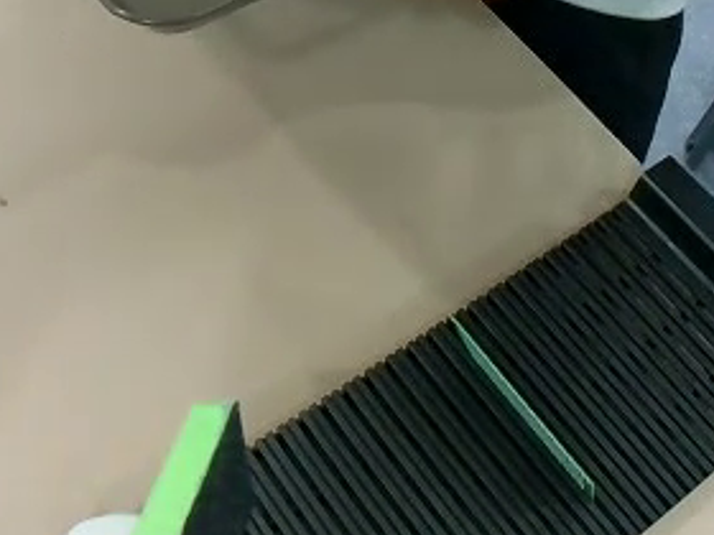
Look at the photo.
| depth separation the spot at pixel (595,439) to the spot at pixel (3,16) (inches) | 8.1 |
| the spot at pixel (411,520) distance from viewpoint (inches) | 20.0 |
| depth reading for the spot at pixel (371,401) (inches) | 21.4 |
